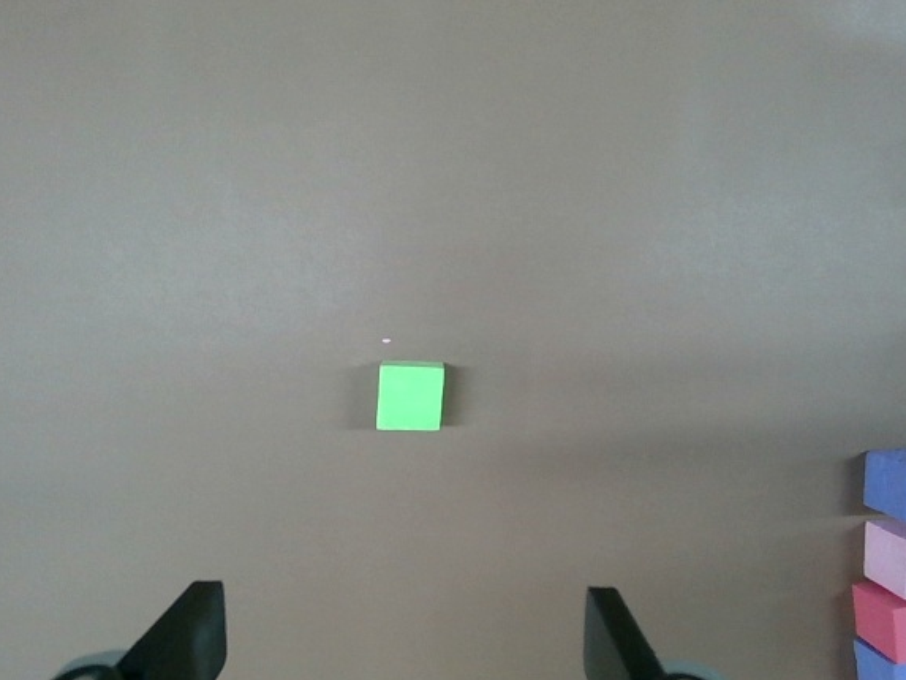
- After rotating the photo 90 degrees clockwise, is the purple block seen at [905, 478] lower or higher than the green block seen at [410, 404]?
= lower
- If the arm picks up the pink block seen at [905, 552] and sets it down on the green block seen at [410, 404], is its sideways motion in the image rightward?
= no
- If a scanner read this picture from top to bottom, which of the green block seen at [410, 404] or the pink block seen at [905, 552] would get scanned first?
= the green block
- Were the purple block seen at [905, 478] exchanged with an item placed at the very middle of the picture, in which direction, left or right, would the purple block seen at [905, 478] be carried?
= left
